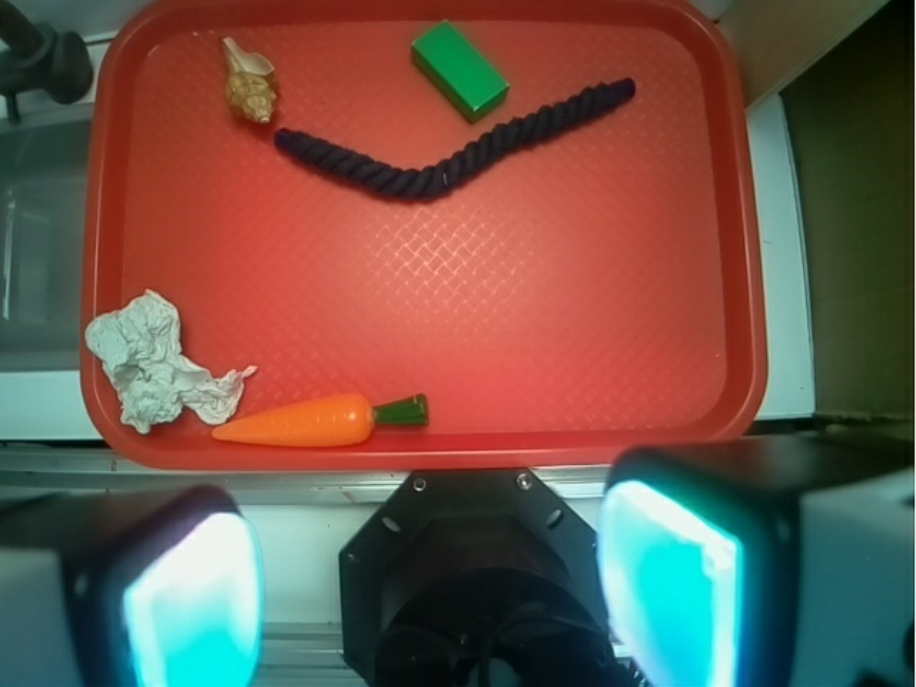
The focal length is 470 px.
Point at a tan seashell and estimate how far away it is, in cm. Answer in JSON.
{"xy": [251, 82], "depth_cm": 25.8}
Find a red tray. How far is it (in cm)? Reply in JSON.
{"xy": [601, 328], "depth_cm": 28.6}
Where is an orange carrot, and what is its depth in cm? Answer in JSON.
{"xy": [308, 421], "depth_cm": 26.2}
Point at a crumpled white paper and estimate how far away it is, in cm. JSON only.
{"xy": [148, 361], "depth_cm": 25.6}
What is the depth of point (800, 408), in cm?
30.2
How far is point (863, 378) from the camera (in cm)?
26.5
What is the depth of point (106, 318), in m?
0.25
